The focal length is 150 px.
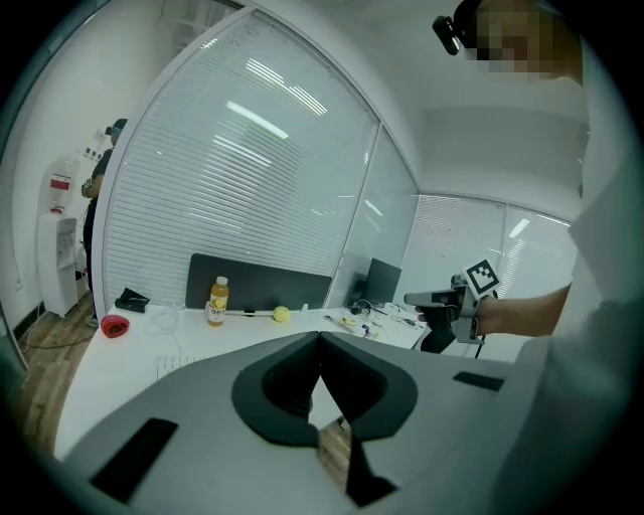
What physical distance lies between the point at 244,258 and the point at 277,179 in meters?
0.376

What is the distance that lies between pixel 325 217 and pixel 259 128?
21.74 inches

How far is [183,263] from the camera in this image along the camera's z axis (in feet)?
1.487

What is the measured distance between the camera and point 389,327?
988mm

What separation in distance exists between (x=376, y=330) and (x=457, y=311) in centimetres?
75.7

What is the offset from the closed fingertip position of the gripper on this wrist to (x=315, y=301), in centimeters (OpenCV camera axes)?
(-4.9, 22.6, 81.0)

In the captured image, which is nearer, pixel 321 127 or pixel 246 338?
pixel 246 338

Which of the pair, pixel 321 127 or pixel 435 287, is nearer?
pixel 321 127

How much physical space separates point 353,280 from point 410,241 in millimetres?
1076

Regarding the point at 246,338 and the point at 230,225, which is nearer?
the point at 246,338

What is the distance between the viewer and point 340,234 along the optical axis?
96.0 centimetres

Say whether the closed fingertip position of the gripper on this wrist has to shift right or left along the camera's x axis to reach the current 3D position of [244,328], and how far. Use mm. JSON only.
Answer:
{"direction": "left", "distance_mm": 318}

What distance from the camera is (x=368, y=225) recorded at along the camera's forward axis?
1.121m

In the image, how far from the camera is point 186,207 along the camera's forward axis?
0.423 meters

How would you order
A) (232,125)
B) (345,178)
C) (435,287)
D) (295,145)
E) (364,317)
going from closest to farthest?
(232,125) < (295,145) < (345,178) < (364,317) < (435,287)

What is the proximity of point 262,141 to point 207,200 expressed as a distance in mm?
334

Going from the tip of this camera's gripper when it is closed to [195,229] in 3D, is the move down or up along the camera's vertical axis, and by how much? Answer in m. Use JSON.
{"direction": "up", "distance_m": 0.151}

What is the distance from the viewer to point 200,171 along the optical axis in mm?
421

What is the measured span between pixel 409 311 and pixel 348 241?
1.208 m

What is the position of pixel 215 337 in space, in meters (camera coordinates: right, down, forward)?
(-0.363, 0.278, 0.422)

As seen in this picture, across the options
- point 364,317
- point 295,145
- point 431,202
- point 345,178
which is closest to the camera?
point 295,145

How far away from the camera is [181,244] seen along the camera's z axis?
1.438ft

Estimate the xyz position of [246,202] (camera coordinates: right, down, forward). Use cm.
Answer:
(-30.9, -21.9, 56.3)

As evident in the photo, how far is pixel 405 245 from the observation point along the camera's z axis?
1691mm

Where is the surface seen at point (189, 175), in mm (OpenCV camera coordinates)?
(-470, -288, 400)

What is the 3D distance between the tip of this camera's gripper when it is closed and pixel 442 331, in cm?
29.6

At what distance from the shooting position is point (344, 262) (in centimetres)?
103.8
